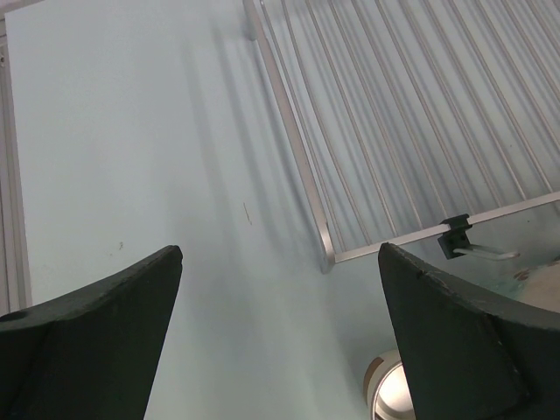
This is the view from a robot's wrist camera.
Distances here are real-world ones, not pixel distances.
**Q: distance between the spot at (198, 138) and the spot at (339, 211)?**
Somewhere around 174 mm.

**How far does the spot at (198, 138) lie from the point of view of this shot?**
It's roughly 378 mm from the lens.

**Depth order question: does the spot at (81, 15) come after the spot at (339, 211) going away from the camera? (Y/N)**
Y.

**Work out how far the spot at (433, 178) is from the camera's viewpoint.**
About 346 mm from the camera.

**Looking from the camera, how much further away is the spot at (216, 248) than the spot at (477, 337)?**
That's about 276 mm.

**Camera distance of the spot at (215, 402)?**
About 306 mm.

